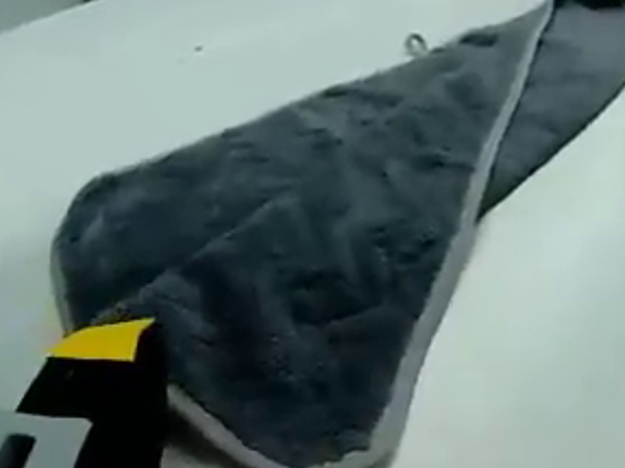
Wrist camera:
(1) quick q: the spot at x=417, y=340 under 100 mm from the cam?
Solution: No.
(2) quick q: the spot at x=360, y=3 under 1000 mm from the cam?
Solution: Yes.
(3) quick q: the spot at x=552, y=103 under 140 mm from the cam?
Solution: No.
(4) quick q: the spot at x=373, y=410 under 100 mm from the cam?
Solution: No.
